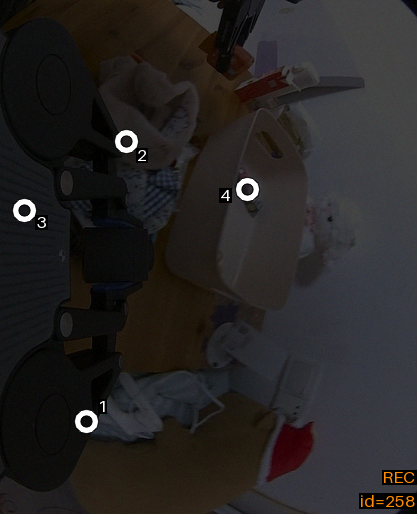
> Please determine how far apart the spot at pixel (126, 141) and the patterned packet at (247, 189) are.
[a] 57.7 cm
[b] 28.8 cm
[b]
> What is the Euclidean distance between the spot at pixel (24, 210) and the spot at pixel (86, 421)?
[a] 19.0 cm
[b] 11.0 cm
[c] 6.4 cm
[c]
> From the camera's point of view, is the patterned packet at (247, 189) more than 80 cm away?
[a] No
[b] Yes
[a]
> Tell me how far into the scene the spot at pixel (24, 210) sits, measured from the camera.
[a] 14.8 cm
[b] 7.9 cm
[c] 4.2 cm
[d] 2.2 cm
[c]
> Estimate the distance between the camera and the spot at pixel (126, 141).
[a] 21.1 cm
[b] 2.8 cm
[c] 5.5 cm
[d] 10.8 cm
[a]
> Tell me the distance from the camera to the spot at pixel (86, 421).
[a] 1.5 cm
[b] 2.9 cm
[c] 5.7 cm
[c]
